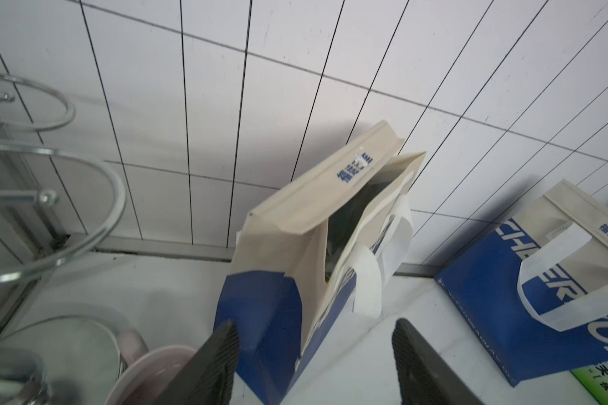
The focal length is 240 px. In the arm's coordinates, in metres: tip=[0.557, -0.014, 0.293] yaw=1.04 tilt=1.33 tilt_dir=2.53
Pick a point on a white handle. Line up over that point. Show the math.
White handle: pixel (580, 316)
Spot straight below the gripper: below the picture
Offset right in the picture: about 0.412 m
Offset up in the picture: about 0.099 m
Picture right, in the arm's axes = (cos(yaw), sin(yaw)) = (cos(1.04), sin(1.04)) = (0.506, 0.862)
Picture up, in the arm's axes = (-sin(yaw), cos(yaw)) = (-0.862, 0.506)
Move = offset right * picture right + offset up * picture up = 0.412 * (0.506, 0.862) + 0.099 * (-0.862, 0.506) = (0.123, 0.405) m
New position = tip + move = (0.557, -0.014) + (0.123, 0.405) = (0.680, 0.391) m
Length of the move = sqrt(0.123^2 + 0.405^2) = 0.423 m
Lined up to begin with (within 0.02 m)? 0.423 >= 0.02, so no
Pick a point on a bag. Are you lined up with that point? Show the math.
Bag: pixel (539, 286)
Spot straight below the gripper: below the picture
Offset right in the picture: about 0.392 m
Offset up in the picture: about 0.141 m
Picture right, in the arm's axes = (cos(yaw), sin(yaw)) = (cos(1.04), sin(1.04)) = (0.506, 0.862)
Picture up, in the arm's axes = (-sin(yaw), cos(yaw)) = (-0.862, 0.506)
Move = offset right * picture right + offset up * picture up = 0.392 * (0.506, 0.862) + 0.141 * (-0.862, 0.506) = (0.077, 0.409) m
New position = tip + move = (0.557, -0.014) + (0.077, 0.409) = (0.634, 0.395) m
Length of the move = sqrt(0.077^2 + 0.409^2) = 0.416 m
Lined up (within 0.02 m)? 0.416 >= 0.02, so no
